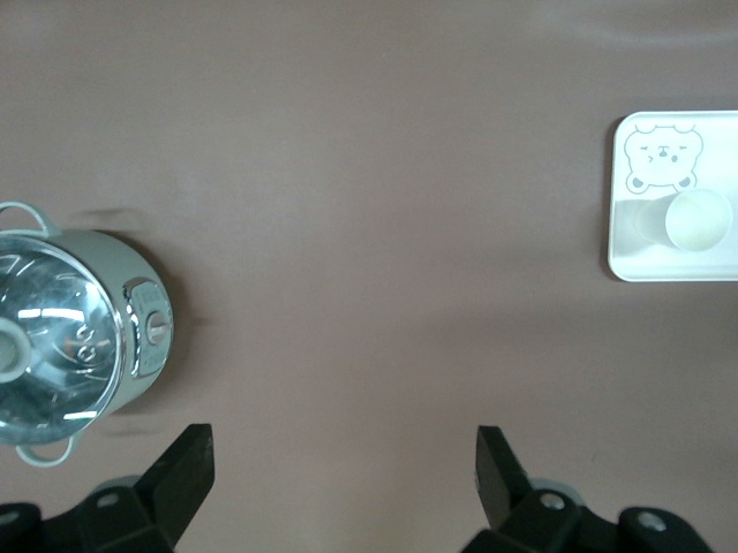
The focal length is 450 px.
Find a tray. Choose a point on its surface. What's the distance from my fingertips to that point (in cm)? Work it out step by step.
Where the fingertips would meet: pixel (344, 450), depth ≈ 16.4 cm
Tray: pixel (645, 260), depth ≈ 59.9 cm
Ahead = object depth - fingertip depth = 59.9 - 16.4 = 43.5 cm
Right of the fingertips ≈ 37.9 cm
Down from the fingertips ≈ -9.0 cm
Total distance = sqrt(ahead^2 + right^2 + down^2) = sqrt(43.5^2 + 37.9^2 + (-9.0)^2) = 58.4 cm
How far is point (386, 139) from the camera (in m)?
0.593
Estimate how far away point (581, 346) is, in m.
0.619
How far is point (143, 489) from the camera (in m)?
0.115
